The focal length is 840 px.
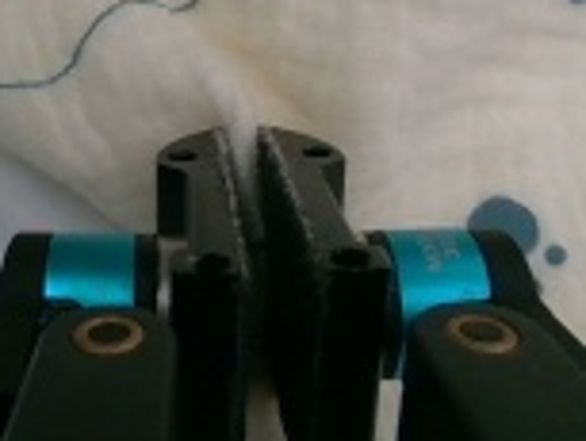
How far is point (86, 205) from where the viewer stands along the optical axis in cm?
10.4

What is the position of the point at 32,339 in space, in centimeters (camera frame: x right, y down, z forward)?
(-2.4, 1.1, 7.4)

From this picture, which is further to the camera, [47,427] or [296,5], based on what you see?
[296,5]

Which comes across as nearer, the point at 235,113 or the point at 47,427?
the point at 47,427

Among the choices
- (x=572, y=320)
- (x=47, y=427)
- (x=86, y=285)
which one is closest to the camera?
(x=47, y=427)

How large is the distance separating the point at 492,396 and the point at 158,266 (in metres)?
0.033

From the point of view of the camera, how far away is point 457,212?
10.4cm

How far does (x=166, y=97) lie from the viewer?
104 millimetres

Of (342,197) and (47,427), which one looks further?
(342,197)

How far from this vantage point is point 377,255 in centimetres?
7.8

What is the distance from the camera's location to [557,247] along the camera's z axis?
4.11 inches

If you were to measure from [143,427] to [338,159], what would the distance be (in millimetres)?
43

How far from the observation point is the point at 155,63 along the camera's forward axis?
10.5 cm

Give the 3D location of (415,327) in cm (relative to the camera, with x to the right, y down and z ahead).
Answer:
(1.0, 0.9, 7.3)

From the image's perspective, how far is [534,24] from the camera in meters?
0.119

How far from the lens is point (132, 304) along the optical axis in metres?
0.079

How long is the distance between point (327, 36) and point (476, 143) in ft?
0.077

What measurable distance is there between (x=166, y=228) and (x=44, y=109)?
25 mm

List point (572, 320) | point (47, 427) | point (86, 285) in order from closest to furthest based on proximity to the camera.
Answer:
point (47, 427)
point (86, 285)
point (572, 320)

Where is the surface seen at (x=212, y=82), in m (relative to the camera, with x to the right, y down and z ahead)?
(-0.010, -0.017, 0.103)

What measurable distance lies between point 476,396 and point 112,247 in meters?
0.037

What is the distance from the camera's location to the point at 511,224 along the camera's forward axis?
0.343 feet
